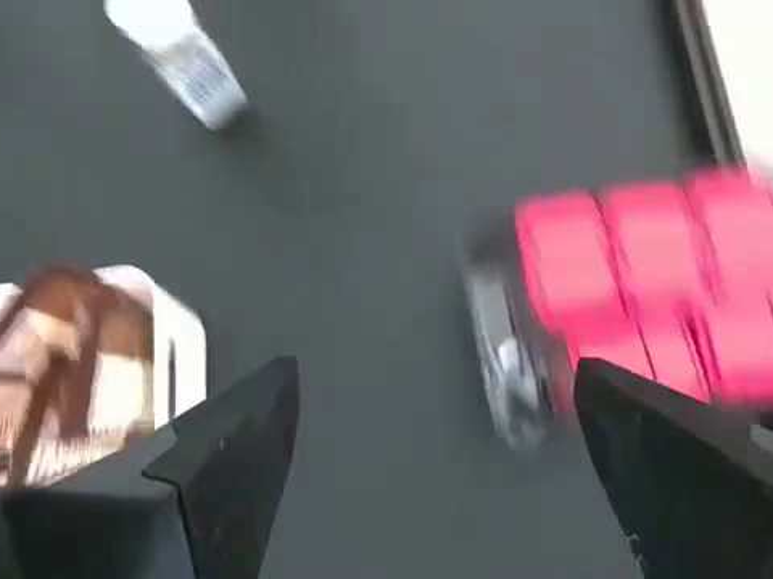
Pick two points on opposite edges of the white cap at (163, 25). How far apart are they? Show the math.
Physical size ≈ 5.1 cm
Opposite edges: (116, 25), (195, 25)
Size in pixels = 195 - 116 = 79 px
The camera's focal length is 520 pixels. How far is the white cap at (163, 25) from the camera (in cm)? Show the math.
Distance = focal length * physical size / size in pixels = 520 * 5.1 / 79 = 33.6 cm
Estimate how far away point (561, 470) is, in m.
0.35
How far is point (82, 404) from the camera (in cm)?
27.3
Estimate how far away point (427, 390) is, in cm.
37.1
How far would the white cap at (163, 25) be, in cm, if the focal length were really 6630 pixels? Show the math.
Distance = focal length * physical size / size in pixels = 6630 * 5.1 / 79 = 428.0 cm
